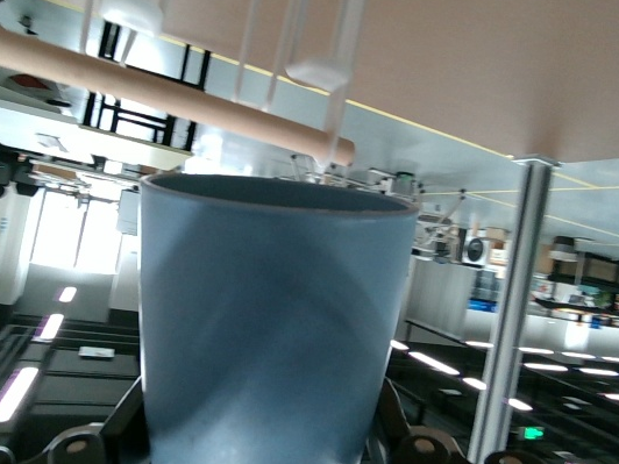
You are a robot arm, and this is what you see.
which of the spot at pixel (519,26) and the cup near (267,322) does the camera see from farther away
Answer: the spot at pixel (519,26)
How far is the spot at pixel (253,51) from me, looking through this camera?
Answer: roughly 54.4cm
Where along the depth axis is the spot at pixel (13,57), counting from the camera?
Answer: roughly 16.4cm
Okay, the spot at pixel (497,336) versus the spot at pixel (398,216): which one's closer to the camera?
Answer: the spot at pixel (398,216)
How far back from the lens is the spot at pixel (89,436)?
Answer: roughly 11.3cm
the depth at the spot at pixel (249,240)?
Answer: roughly 8.5cm
